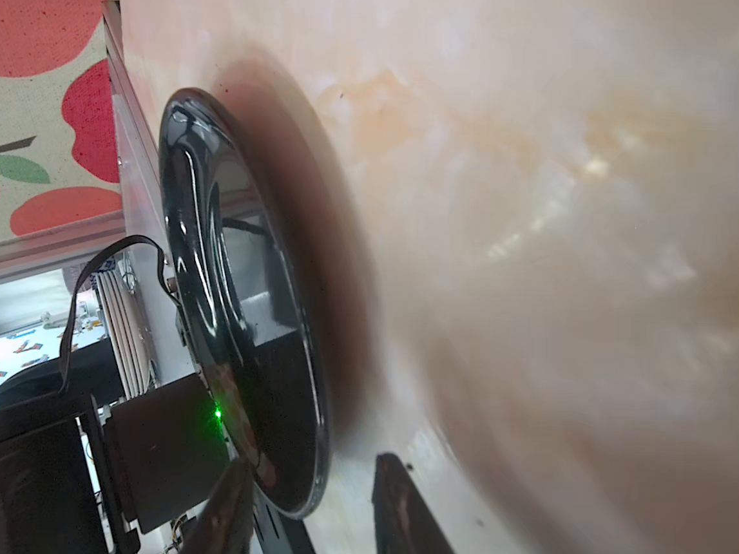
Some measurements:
Prompt: Camera-to-black plate located at (221, 265) range?
A: 17 cm
B: 9 cm
Response: A: 17 cm

Prompt: How distant is the surface at (585, 39) from the black plate located at (221, 265)?
A: 14 cm
B: 8 cm
C: 4 cm
D: 25 cm
Response: A: 14 cm

Prompt: Which of the surface at (60, 249) or the surface at (35, 37) is the shorter distance from the camera?
A: the surface at (35, 37)
B: the surface at (60, 249)
Response: A: the surface at (35, 37)

Prompt: What's the camera's distance to the surface at (513, 67)?
A: 4 cm
B: 2 cm
C: 7 cm
Response: C: 7 cm

